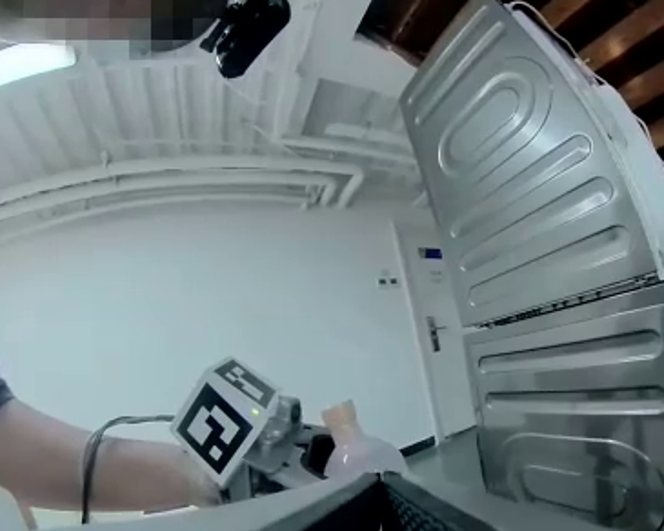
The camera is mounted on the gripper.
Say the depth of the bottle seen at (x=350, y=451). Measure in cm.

19.4cm.

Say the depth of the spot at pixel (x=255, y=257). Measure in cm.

209.9cm.

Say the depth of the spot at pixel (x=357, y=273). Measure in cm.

225.0cm.

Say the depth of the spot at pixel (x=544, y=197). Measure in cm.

44.6cm.

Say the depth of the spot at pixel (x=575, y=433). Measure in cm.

32.8cm.

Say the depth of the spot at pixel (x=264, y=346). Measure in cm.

185.9cm.

